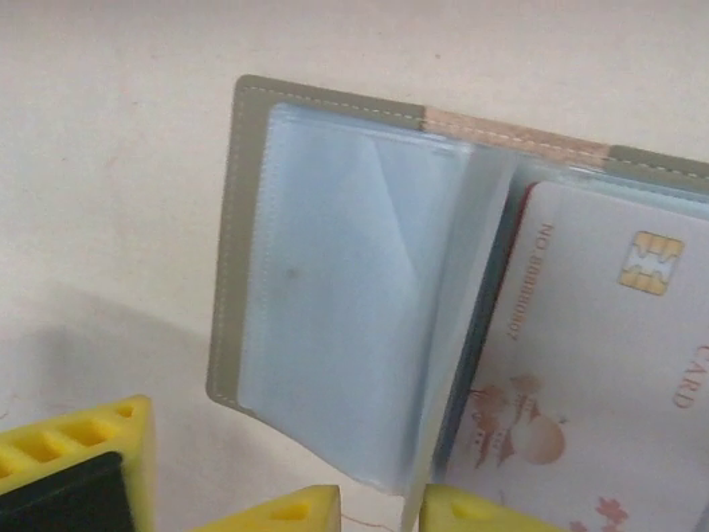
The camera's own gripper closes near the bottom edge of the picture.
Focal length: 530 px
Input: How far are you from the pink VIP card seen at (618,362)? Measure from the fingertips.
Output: 0.059m.
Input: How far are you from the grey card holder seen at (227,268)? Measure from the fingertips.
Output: 0.104m.
